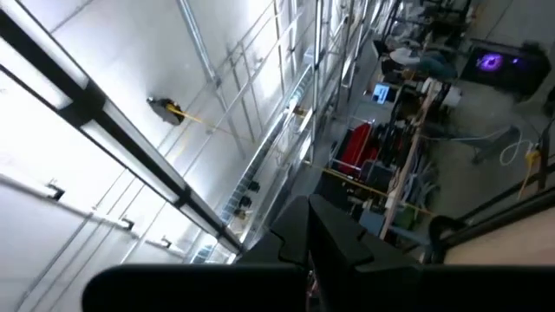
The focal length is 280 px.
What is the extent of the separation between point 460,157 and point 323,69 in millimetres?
2583

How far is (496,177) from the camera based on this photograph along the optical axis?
2696 mm

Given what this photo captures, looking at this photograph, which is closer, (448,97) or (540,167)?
(540,167)

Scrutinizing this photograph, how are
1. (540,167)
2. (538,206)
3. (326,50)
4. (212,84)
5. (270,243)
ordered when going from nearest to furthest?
(270,243)
(538,206)
(540,167)
(212,84)
(326,50)

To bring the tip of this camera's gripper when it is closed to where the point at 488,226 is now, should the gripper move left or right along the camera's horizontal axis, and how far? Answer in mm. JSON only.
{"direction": "right", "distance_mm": 401}

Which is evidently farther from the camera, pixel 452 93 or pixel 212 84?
pixel 452 93

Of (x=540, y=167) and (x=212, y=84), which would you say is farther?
(x=212, y=84)

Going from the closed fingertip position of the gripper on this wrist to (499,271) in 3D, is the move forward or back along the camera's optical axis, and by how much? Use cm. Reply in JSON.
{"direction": "back", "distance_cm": 7.5}

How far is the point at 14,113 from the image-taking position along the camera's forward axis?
167.1 cm

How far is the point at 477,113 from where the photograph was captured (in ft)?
11.42

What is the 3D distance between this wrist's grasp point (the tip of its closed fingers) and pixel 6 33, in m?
1.62

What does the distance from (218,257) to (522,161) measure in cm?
378.0

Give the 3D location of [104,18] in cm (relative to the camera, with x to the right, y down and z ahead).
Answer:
(-119.2, -95.3, 189.1)

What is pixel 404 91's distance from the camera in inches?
161.32

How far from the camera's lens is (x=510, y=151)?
8.681 ft

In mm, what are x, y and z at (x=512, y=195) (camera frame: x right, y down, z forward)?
(1959, 310, 2341)

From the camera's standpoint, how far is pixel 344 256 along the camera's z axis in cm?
6.2

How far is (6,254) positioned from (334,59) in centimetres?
489.5

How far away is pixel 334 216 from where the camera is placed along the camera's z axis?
0.08 meters

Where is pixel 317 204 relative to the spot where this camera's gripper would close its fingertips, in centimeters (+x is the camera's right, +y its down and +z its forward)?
(0.2, -0.3, -1.6)

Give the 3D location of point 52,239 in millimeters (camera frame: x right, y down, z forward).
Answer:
(-1801, 643, 2202)

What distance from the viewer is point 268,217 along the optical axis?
498.9 cm

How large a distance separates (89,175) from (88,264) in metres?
0.90

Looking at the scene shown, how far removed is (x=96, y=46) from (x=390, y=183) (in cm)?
318.2

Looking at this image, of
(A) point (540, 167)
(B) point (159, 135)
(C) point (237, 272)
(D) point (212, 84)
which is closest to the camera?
(C) point (237, 272)

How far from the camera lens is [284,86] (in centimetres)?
472.5

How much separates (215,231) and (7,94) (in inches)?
94.53
